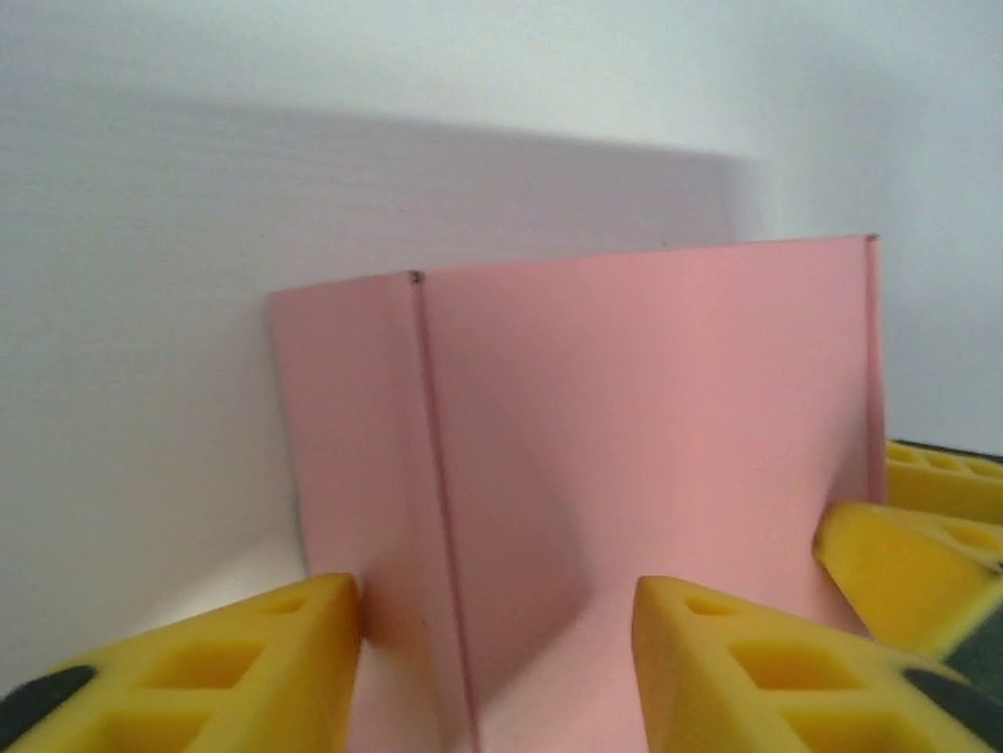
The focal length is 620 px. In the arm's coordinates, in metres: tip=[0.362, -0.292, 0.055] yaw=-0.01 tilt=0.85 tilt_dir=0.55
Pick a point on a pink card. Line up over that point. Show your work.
Pink card: pixel (535, 435)
Going straight down, the gripper lands at: (508, 604)
Error right in the picture ≈ 0.004 m
Error up in the picture ≈ 0.025 m
Picture right, in the arm's axes = (cos(yaw), sin(yaw)) = (cos(-0.01), sin(-0.01)) = (1.000, -0.010)
Picture up, in the arm's axes = (-sin(yaw), cos(yaw)) = (0.010, 1.000)
Move = error right * picture right + error up * picture up = 0.004 * (1.000, -0.010) + 0.025 * (0.010, 1.000) = (0.004, 0.025) m
Target = tip + move = (0.362, -0.292) + (0.004, 0.025) = (0.366, -0.267) m
Length of the move = sqrt(0.004^2 + 0.025^2) = 0.025 m
Lined up before the move (within 0.02 m)? 0.025 >= 0.02, so no
